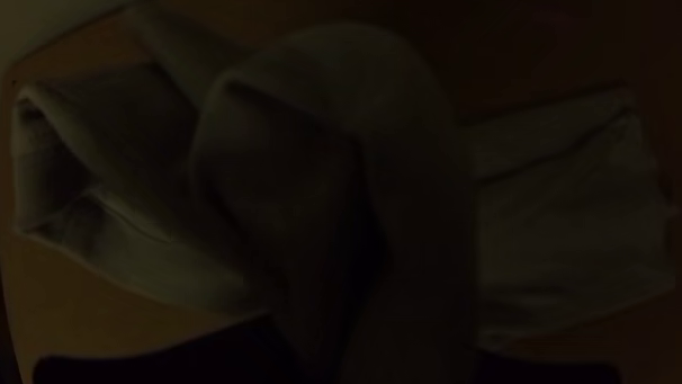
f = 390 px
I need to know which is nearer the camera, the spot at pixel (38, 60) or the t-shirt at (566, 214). t-shirt at (566, 214)
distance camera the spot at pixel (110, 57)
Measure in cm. 33.4
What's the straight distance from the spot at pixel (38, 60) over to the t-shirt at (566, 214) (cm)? 53.9
